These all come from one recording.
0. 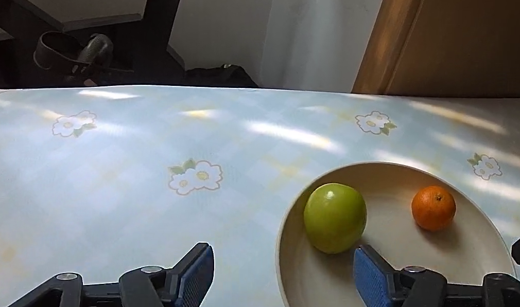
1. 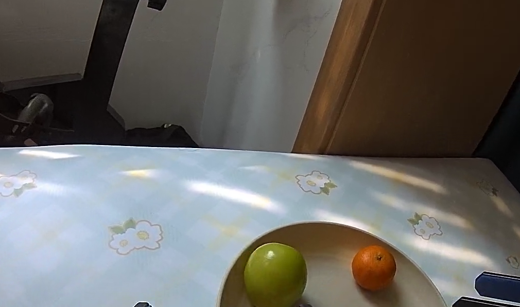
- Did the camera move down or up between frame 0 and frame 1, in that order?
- Up
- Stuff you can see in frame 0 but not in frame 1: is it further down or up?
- Down
